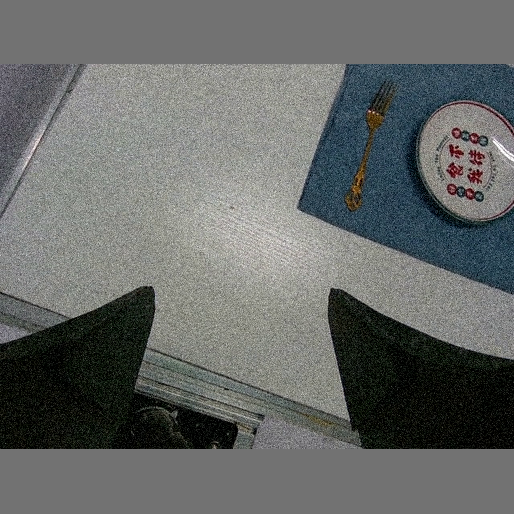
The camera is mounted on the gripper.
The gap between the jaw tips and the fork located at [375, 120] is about 44.2 centimetres.
